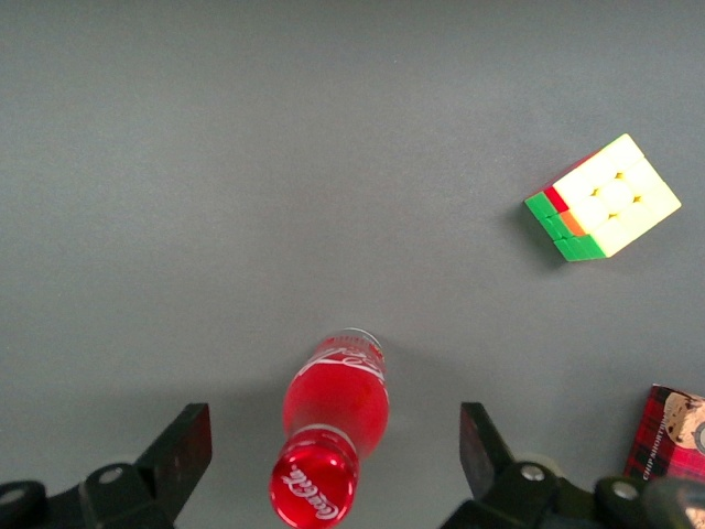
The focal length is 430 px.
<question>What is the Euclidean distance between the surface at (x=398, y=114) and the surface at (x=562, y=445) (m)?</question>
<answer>about 0.274m</answer>
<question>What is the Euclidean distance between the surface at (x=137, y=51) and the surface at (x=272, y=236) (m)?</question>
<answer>about 0.181m</answer>
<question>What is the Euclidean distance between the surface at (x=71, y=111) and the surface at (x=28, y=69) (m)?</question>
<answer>about 0.048m</answer>
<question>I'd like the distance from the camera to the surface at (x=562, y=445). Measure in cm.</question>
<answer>about 30.8cm</answer>
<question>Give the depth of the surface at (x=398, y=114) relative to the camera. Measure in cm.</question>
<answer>about 31.8cm</answer>
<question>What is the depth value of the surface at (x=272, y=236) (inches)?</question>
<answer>about 12.6in</answer>
